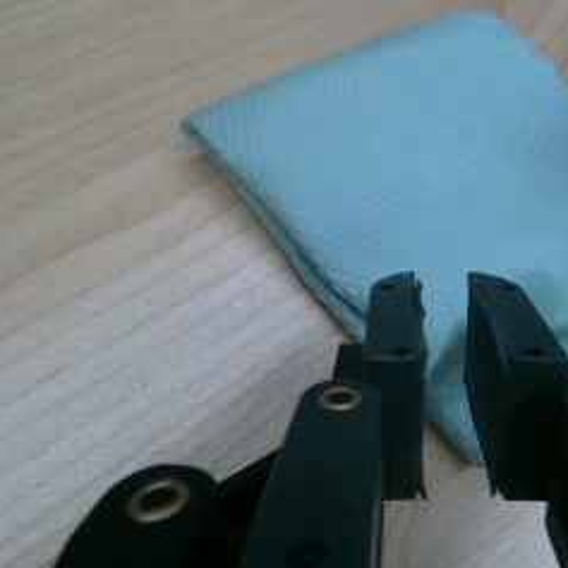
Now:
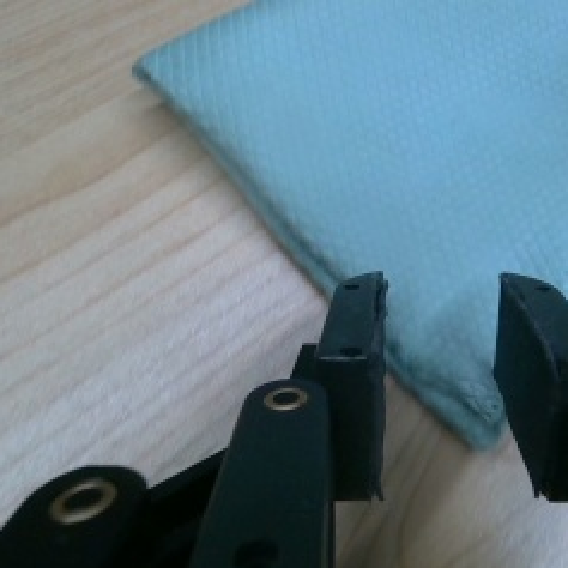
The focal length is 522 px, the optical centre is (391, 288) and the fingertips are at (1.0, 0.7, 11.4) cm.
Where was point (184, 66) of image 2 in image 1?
[229, 125]
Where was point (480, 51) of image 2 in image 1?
[480, 122]
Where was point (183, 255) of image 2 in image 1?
[219, 289]
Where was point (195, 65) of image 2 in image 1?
[239, 125]
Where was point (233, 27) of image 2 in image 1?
[272, 94]
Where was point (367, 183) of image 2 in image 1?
[381, 233]
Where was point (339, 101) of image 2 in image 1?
[357, 162]
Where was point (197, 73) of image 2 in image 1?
[241, 131]
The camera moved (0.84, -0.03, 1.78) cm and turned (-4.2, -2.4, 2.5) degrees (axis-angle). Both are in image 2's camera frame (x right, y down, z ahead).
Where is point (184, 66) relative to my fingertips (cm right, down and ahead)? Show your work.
In image 1: (229, 125)
Lens distortion: small
Without the rotation = (229, 125) rotated by (4.2, 2.4, -2.5) degrees = (241, 91)
Disparity in x = 241 - 184 = 57 px
Pixels from centre = 241 - 391 = -150 px
Depth = (focal length * move right - pixels from centre * move ahead) / disparity = (522 * 0.84 - (-150) * 1.78) / 57 = (438.48 - (-267)) / 57 = 705.48 / 57 = 12.4 cm
Right of the camera = (x - centre x) * depth / focal length = (184 - 391) * 12.4 / 522 = -4.9 cm
Down from the camera = (y - centre y) * depth / focal length = (66 - 288) * 12.4 / 522 = -5.3 cm
From the fingertips = (right, down, depth) - fingertips = (-4.9, -5.3, 12.4) - (1.0, 0.7, 11.4) = (-5.9, -6.0, 1.0) cm
Between the fingers? no
